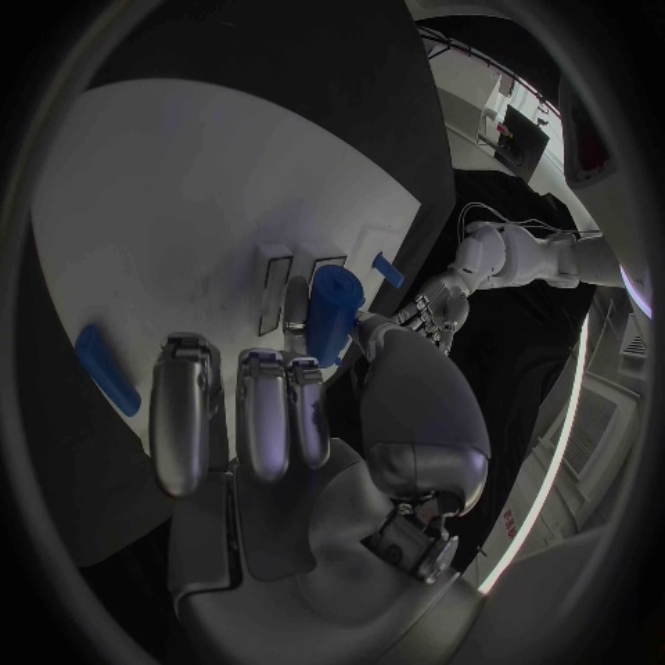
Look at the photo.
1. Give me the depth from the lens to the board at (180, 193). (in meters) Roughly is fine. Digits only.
0.05
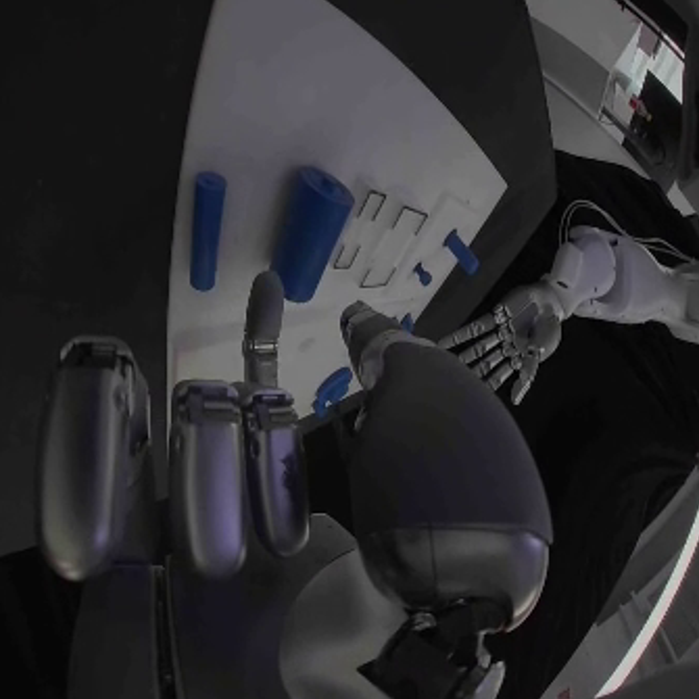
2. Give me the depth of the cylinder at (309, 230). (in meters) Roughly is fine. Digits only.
0.14
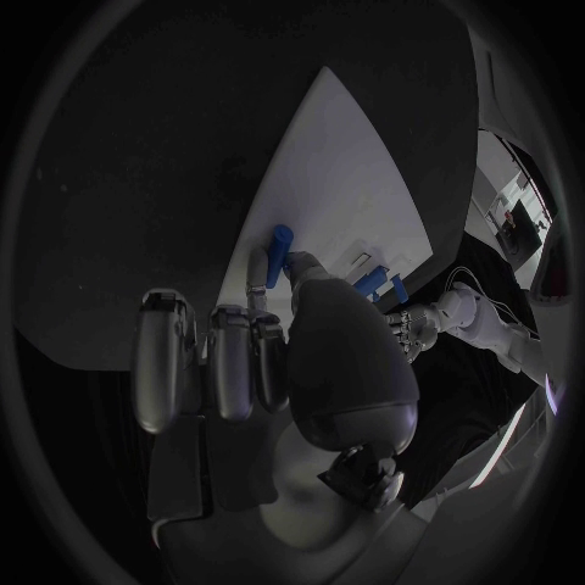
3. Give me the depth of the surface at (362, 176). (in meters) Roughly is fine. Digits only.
0.10
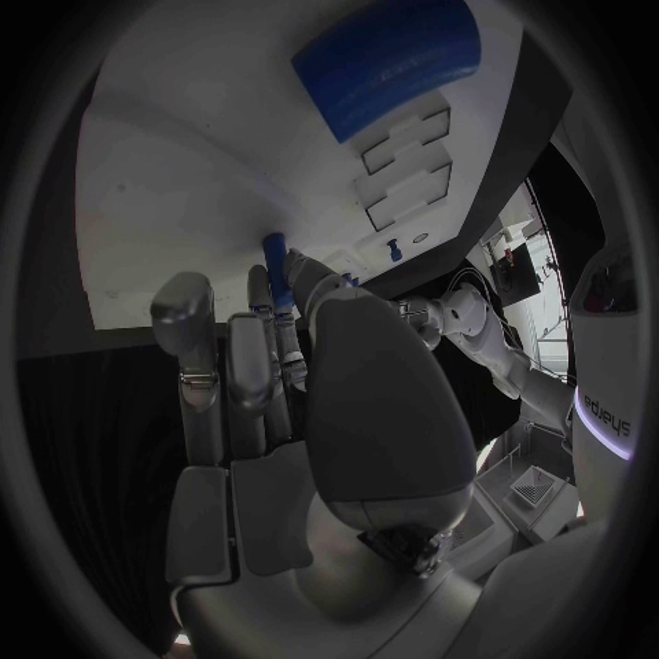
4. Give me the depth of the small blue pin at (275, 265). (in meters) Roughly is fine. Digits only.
0.12
